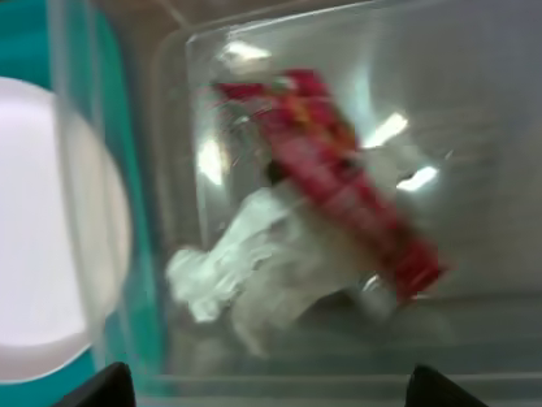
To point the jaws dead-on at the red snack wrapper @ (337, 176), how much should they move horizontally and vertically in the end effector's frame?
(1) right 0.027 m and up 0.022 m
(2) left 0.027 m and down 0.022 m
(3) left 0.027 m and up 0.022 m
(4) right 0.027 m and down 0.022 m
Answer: 1
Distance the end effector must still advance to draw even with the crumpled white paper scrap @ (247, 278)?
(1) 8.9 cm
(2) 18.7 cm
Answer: 1
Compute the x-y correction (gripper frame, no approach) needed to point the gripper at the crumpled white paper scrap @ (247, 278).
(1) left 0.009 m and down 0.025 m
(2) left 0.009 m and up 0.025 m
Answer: 1
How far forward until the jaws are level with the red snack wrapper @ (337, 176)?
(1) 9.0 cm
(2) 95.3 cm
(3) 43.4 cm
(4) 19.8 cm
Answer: 1
